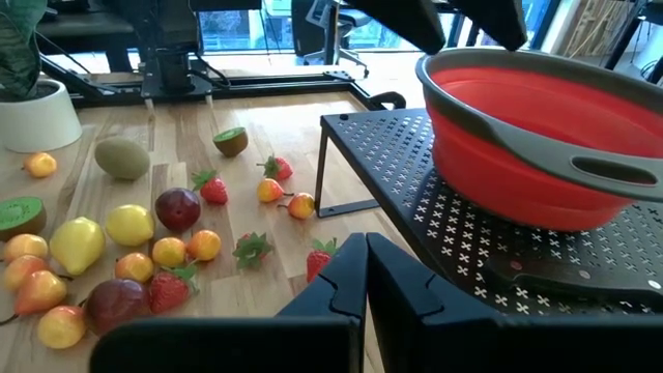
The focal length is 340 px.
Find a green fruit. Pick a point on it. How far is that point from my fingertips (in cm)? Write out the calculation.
Where the fingertips would meet: pixel (371, 244), depth ~ 10.9 cm
Green fruit: pixel (120, 155), depth ~ 42.9 cm
Ahead = object depth - fingertip depth = 42.9 - 10.9 = 32.0 cm
Right of the fingertips ~ -29.1 cm
Down from the fingertips ~ -5.8 cm
Straight-line distance = sqrt(ahead**2 + right**2 + down**2) = sqrt(32.0**2 + (-29.1)**2 + (-5.8)**2) = 43.6 cm
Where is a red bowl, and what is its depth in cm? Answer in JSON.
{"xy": [576, 113], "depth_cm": 29.8}
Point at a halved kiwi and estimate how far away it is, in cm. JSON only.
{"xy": [22, 210], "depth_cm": 34.3}
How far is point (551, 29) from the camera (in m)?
4.360
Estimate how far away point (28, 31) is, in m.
0.428
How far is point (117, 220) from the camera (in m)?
0.342
